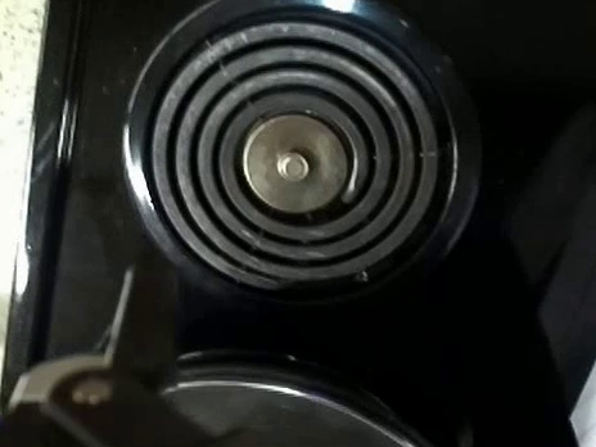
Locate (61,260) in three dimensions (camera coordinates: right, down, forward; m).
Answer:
(-0.136, 0.021, 0.537)

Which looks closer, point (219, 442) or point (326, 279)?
point (219, 442)

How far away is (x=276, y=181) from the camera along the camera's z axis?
19.55 inches

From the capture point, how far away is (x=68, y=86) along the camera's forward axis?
493 millimetres

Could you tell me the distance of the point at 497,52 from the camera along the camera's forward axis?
471mm

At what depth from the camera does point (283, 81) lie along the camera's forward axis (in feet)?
1.561

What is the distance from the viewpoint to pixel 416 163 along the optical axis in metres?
0.490

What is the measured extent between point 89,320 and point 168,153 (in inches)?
4.71

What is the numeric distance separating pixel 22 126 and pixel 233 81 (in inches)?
6.20

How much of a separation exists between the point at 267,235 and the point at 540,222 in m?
0.145

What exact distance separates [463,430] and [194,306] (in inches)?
6.83

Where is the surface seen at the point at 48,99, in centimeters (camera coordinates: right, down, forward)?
(-13.3, -6.6, 49.4)

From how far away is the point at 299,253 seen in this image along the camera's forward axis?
512mm

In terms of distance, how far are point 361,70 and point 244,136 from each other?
0.231 feet

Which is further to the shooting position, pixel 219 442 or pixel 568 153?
pixel 568 153

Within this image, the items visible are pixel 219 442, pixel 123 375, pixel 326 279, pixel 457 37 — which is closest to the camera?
pixel 219 442

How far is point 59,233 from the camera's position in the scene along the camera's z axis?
1.737ft

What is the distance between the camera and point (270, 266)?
0.518 meters

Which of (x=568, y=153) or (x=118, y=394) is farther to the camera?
(x=568, y=153)

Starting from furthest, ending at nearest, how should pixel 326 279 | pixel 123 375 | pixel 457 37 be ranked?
1. pixel 326 279
2. pixel 457 37
3. pixel 123 375

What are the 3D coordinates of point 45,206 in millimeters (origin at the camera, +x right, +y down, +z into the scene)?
(-141, -10, 519)

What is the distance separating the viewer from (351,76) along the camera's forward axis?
1.550 feet

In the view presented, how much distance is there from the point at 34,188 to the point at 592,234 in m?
0.301
